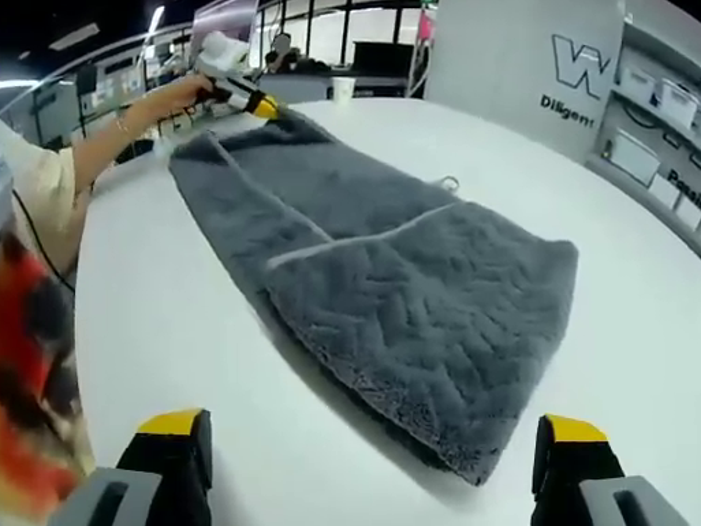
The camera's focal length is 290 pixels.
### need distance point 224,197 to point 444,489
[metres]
0.327 metres

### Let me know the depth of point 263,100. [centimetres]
42.8 centimetres

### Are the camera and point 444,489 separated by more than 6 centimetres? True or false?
True

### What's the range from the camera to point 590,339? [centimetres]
17.5 centimetres

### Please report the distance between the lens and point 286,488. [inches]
4.1 inches

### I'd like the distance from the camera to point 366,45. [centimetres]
306.6 centimetres

